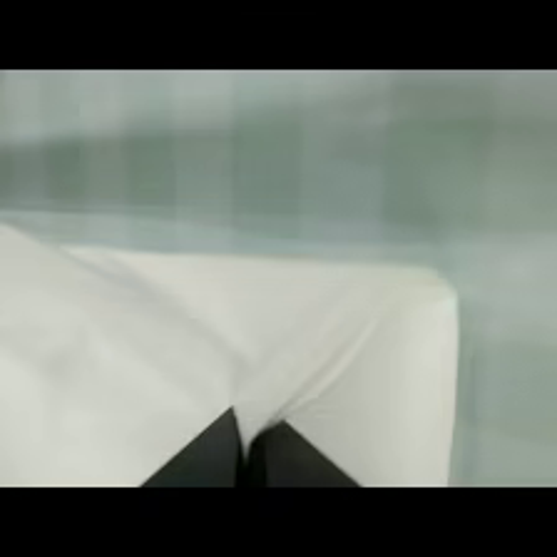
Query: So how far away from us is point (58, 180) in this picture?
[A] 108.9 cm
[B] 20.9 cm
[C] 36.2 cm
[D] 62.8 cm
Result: [C]
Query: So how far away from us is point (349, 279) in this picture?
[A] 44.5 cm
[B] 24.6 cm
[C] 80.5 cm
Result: [B]
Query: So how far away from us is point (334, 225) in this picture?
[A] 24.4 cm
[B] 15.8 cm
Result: [A]
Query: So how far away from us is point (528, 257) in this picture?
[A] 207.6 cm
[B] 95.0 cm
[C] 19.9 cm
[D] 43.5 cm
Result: [C]
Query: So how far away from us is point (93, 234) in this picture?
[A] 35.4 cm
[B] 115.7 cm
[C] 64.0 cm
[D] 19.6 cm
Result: [A]
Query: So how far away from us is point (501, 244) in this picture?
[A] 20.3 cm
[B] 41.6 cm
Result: [A]
